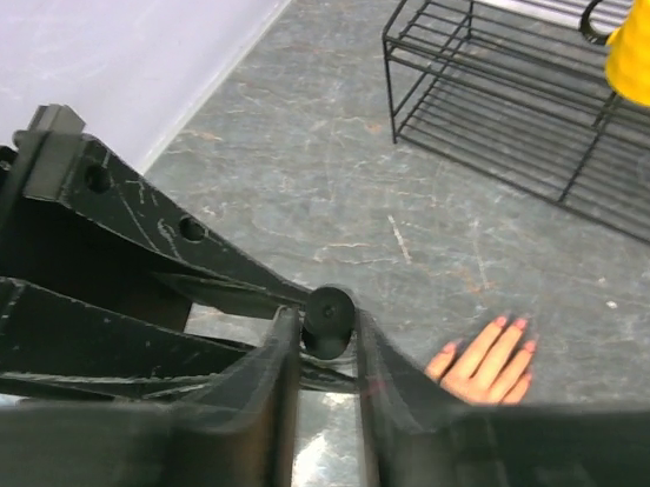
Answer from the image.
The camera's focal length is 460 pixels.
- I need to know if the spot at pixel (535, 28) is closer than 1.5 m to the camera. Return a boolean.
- true
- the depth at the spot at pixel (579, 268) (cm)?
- 48.1 cm
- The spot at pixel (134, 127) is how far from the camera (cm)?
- 70.8 cm
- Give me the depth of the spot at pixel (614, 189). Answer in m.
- 0.507 m
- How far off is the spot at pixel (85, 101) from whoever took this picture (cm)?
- 63.0 cm
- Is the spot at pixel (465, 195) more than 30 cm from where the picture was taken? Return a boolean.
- true
